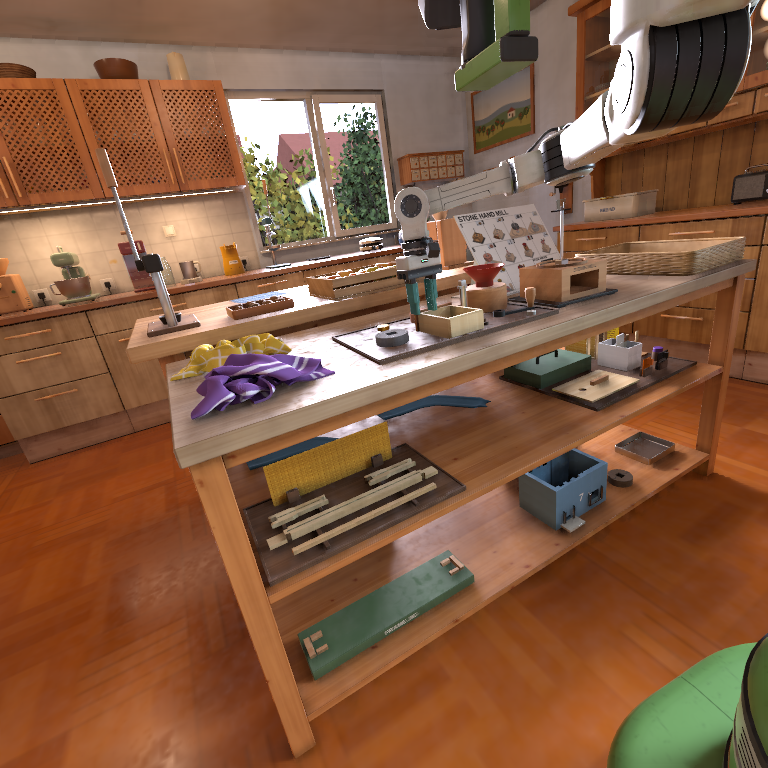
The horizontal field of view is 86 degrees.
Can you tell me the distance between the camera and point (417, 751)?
88.4cm

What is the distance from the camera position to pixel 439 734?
2.975 feet

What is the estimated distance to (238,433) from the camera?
0.641 m

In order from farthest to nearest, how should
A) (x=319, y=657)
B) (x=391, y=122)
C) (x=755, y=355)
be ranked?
(x=391, y=122) → (x=755, y=355) → (x=319, y=657)

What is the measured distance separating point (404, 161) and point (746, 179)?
2.507 meters

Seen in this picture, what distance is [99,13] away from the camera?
237.6 centimetres

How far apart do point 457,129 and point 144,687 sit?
15.215ft

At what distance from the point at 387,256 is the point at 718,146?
2.188 metres

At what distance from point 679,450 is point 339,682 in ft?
4.808

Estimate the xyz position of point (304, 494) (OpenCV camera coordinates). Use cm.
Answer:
(-20.4, 28.3, 104.5)

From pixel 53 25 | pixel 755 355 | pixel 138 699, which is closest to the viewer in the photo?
pixel 138 699

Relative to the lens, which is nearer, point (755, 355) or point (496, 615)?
point (496, 615)

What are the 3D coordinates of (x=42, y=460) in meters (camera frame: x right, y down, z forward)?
(-2.188, 0.490, 2.614)

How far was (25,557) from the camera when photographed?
1712 mm

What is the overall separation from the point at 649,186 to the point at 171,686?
11.909ft

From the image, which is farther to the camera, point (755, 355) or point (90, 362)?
point (90, 362)

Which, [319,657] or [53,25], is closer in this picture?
[319,657]

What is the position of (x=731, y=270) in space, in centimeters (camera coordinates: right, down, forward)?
(105.1, -34.3, 123.4)

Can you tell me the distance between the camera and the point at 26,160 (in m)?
2.406

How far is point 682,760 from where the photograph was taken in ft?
1.996

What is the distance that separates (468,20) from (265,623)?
98.8 centimetres

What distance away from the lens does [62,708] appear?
1086 mm

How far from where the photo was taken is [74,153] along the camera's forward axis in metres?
2.683
